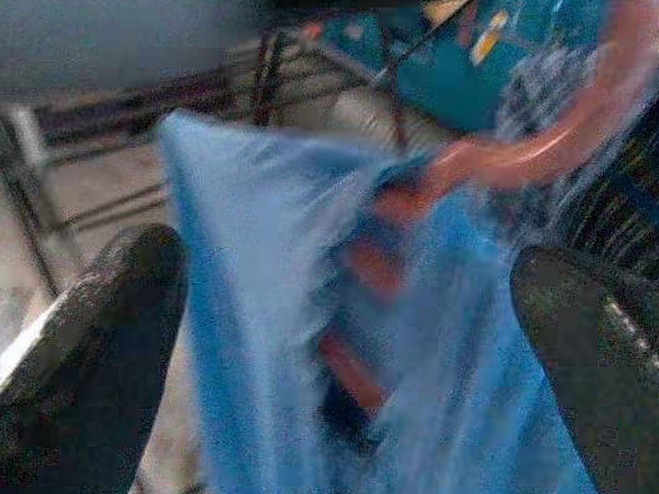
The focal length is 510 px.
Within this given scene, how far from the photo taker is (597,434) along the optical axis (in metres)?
0.08

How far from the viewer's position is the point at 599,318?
0.239ft

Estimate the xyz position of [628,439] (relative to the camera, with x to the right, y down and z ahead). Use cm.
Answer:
(4.0, 2.6, 6.9)

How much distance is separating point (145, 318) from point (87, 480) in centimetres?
2.2

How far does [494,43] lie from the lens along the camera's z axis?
0.73 m

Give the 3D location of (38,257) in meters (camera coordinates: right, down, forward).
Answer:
(-0.360, 0.013, 0.621)

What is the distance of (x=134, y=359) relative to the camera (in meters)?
0.07

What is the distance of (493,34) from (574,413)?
2.476 ft

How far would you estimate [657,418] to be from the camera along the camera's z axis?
63 mm

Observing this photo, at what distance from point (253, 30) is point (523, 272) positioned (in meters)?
0.07

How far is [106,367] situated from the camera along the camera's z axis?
0.214 feet

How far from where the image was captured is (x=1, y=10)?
63 millimetres

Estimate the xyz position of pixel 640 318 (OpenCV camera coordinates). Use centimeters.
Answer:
(4.1, 0.9, 6.7)

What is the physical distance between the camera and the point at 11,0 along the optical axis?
6.3 cm

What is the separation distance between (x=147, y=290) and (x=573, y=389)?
0.225 ft

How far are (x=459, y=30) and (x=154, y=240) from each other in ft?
2.59

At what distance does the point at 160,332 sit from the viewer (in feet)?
0.27
